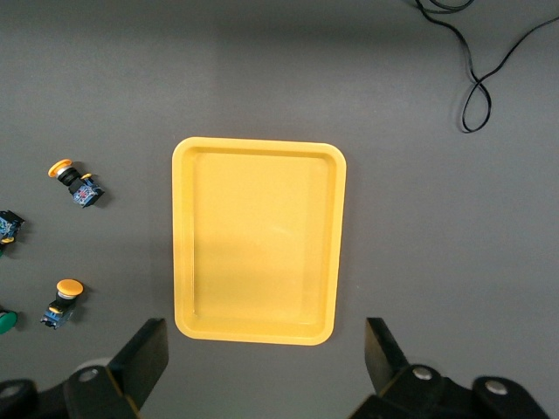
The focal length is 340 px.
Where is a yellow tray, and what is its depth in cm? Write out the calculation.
Position in the image: (258, 202)
Opposite edges: (249, 341), (260, 141)
Apparent size = √((260 − 249)² + (341 − 141)²) = 200 px
Actual size ≈ 33.0 cm
Distance = focal length × actual size ÷ apparent size = 340 × 33.0 ÷ 200 = 56.1 cm
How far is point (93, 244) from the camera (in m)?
0.577
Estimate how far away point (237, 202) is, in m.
0.551
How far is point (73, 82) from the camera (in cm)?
52.9
